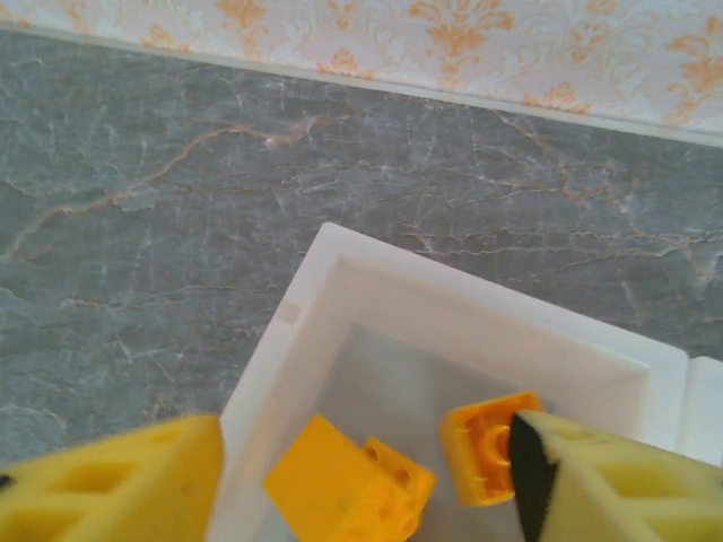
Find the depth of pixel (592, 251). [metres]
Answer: 0.229 m.
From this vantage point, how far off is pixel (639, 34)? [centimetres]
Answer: 23.4 cm.
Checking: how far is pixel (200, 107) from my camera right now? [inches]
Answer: 11.2 in.
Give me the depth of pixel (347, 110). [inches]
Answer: 10.9 in.
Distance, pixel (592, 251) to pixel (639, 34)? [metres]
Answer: 0.119 m.
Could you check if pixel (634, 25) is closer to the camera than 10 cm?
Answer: No.
